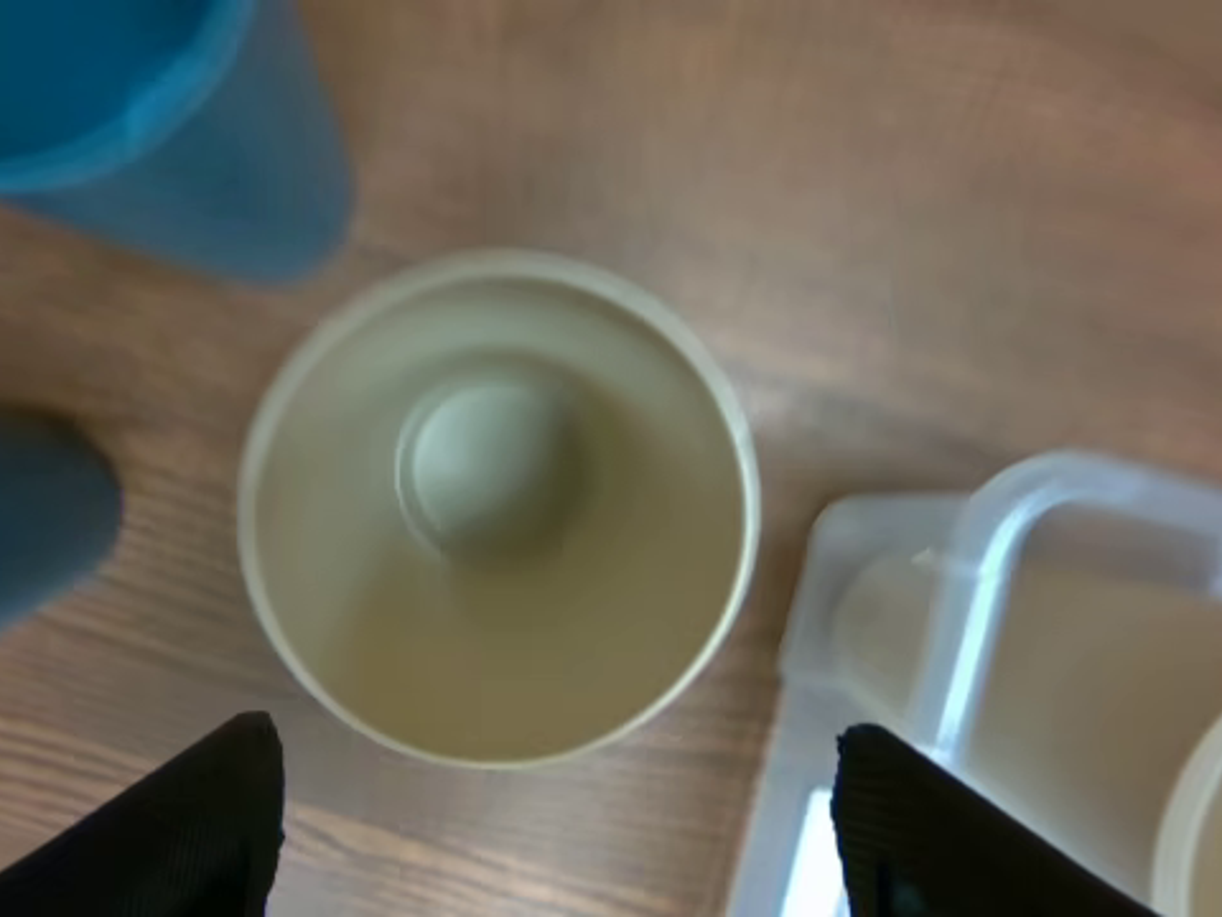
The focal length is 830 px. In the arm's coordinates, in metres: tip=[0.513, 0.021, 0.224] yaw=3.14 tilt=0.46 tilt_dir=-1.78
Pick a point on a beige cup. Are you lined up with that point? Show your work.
Beige cup: pixel (502, 487)
Going straight down, the gripper lands at: (507, 553)
Offset right in the image ~ -0.002 m
Offset up in the image ~ 0.023 m
Image right, in the arm's axes = (cos(yaw), sin(yaw)) = (cos(3.14), sin(3.14)) = (-1.000, 0.002)
Image up, in the arm's axes = (-sin(yaw), cos(yaw)) = (-0.002, -1.000)
Move = offset right * image right + offset up * image up = -0.002 * (-1.000, 0.002) + 0.023 * (-0.002, -1.000) = (0.002, -0.023) m
Goal = tip + move = (0.513, 0.021) + (0.002, -0.023) = (0.515, -0.002) m
Length of the move = sqrt(0.002**2 + (-0.023)**2) = 0.023 m
Lined up (within 0.02 m)? 0.023 >= 0.02, so no
